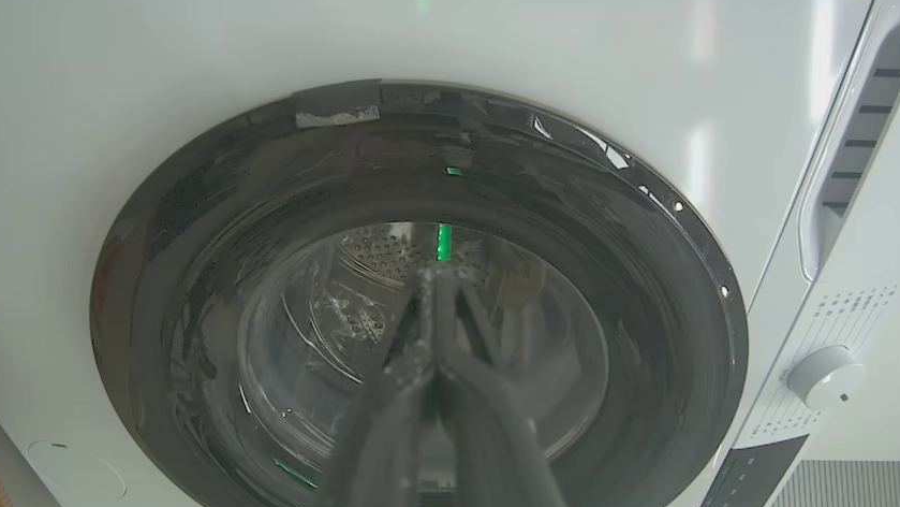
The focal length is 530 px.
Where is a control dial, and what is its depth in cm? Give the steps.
Location: (826, 378)
Endpoints: (802, 401), (850, 353)
Apparent span = √((850 − 802)² + (401 − 353)²) = 68 px
Real span ≈ 5.7 cm
Distance from the camera = focal length × real span ÷ apparent span = 530 × 5.7 ÷ 68 = 44.4 cm
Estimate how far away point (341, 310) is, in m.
0.46
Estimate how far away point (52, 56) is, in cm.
31.7
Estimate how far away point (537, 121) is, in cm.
29.8
